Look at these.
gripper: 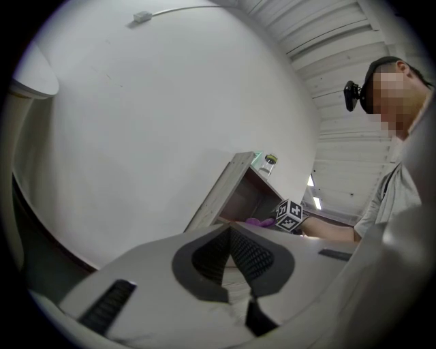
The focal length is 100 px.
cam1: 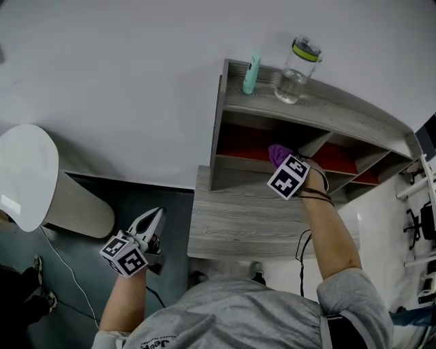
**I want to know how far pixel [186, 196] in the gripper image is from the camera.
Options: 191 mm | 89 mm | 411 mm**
411 mm

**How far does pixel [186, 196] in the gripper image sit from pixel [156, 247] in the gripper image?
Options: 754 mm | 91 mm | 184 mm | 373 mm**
373 mm

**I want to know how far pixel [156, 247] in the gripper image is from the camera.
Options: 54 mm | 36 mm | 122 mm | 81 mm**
54 mm

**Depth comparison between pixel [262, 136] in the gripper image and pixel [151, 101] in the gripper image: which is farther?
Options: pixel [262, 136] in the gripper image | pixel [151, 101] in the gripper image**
pixel [262, 136] in the gripper image

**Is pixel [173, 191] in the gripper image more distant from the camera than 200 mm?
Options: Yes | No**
Yes

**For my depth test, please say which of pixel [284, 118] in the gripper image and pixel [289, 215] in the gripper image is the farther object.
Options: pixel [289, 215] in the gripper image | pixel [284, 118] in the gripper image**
pixel [284, 118] in the gripper image

